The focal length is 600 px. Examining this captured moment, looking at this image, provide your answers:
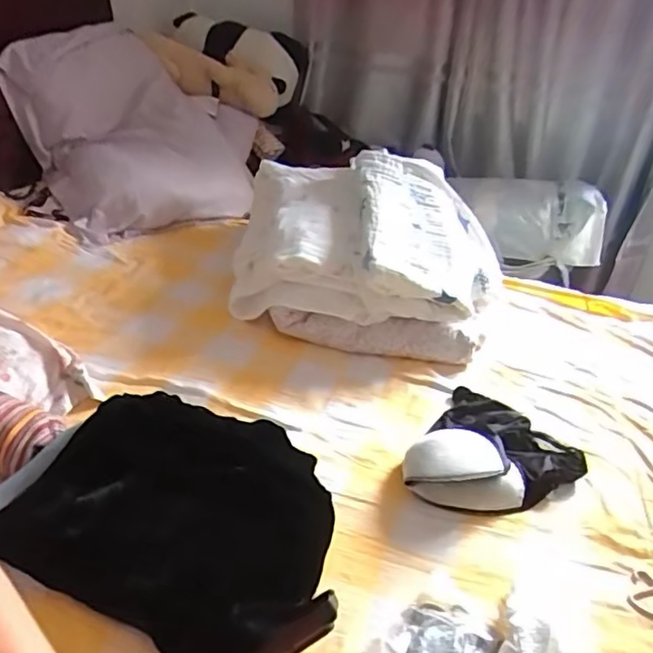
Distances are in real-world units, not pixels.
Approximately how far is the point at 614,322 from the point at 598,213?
45.2cm

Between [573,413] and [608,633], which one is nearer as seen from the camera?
[608,633]

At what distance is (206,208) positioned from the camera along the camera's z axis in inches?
52.49

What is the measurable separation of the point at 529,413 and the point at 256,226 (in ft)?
1.961

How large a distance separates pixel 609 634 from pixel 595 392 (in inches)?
17.52

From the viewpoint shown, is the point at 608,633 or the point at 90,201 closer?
the point at 608,633

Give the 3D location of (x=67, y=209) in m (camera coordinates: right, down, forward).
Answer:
(-0.546, -0.246, 1.259)

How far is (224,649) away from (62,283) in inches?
29.25

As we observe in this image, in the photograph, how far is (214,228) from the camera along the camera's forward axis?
53.63 inches

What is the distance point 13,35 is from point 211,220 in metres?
0.543

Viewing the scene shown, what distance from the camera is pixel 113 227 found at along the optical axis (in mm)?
1227

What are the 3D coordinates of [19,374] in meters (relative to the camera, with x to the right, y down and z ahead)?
(-0.402, 0.063, 0.779)

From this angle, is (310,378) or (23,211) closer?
(310,378)

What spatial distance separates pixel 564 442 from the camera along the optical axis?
850mm

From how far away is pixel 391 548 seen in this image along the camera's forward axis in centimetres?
67.9

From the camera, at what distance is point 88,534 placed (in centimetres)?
57.1

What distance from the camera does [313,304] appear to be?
1006 millimetres

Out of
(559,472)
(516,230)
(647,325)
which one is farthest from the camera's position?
(516,230)

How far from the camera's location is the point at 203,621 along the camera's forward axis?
1.741ft

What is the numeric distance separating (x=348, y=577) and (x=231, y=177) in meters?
1.075

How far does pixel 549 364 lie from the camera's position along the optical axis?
1022mm

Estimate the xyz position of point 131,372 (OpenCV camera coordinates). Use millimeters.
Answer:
(-286, 67, 877)

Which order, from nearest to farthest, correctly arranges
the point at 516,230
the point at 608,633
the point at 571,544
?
the point at 608,633 < the point at 571,544 < the point at 516,230
